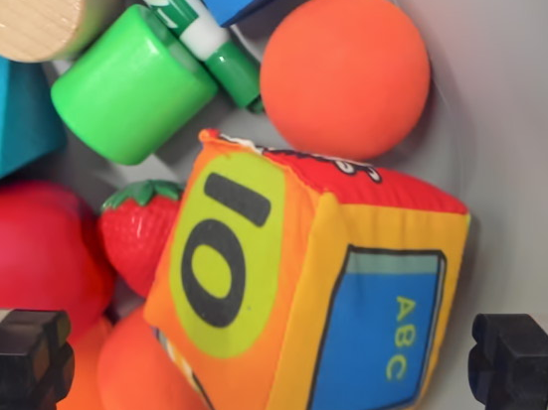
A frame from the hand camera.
Question: How far does the camera sit from the point at <148, 370>? [millimetres] Digits only.
Answer: 198

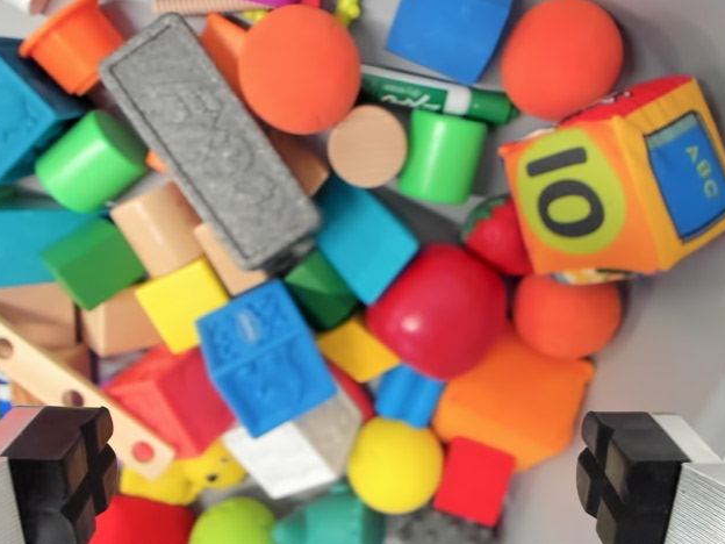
Question: How far does the camera sit from the point at <542, 299>? [millimetres] Digits only.
Answer: 337

